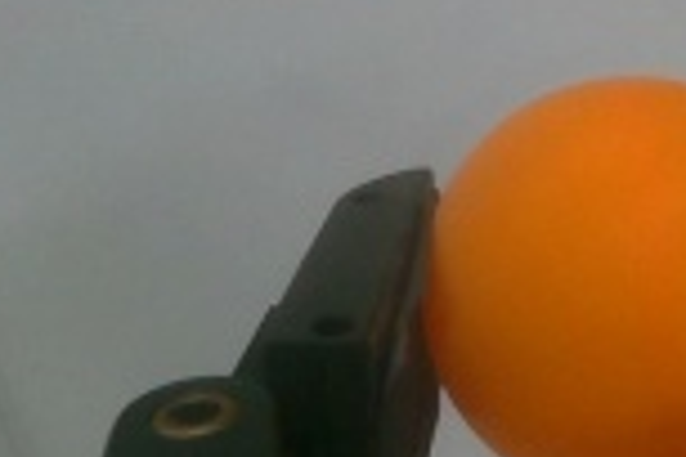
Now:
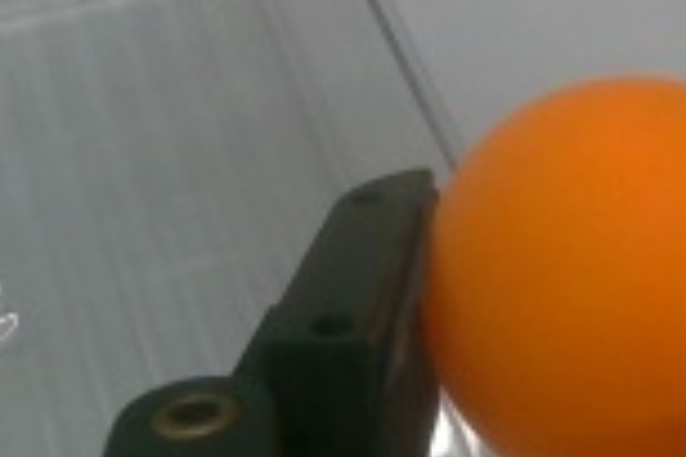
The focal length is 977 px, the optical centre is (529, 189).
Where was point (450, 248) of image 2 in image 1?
on the gripper
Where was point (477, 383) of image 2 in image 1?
on the gripper
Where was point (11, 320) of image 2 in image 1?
out of view
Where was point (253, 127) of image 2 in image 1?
out of view
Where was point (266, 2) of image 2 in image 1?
out of view
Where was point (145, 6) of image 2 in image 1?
out of view
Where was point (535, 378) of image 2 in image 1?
on the gripper
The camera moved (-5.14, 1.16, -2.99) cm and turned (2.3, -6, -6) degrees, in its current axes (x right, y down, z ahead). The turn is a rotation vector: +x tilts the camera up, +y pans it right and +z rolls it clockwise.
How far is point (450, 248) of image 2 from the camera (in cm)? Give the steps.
Same point in image 1: it moves with the camera, so can't triangulate
Depth by eye ≈ 8.3 cm
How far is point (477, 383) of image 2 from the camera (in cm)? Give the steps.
Same point in image 1: it moves with the camera, so can't triangulate
Depth by eye ≈ 8.0 cm
